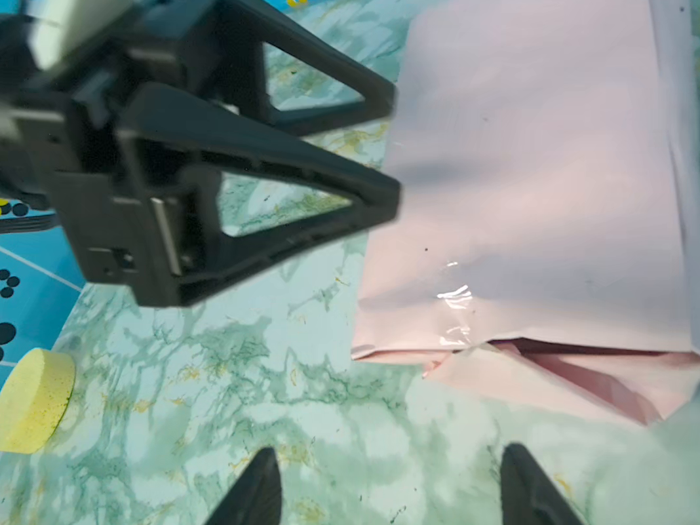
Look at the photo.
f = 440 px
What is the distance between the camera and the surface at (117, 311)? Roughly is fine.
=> 21 in
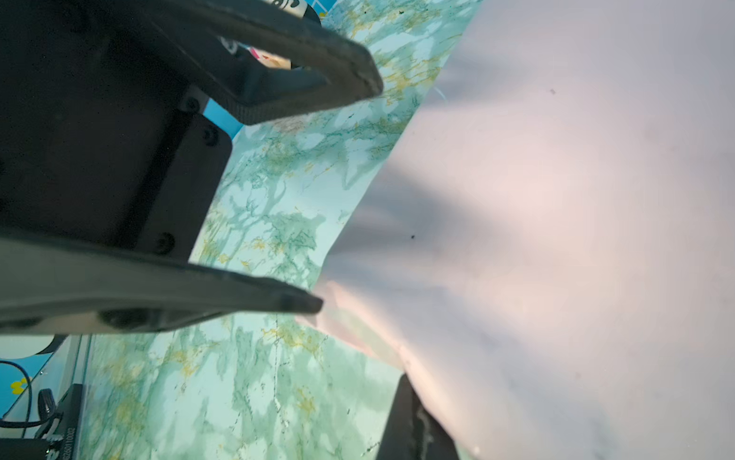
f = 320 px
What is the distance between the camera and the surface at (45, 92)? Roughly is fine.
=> 3 in
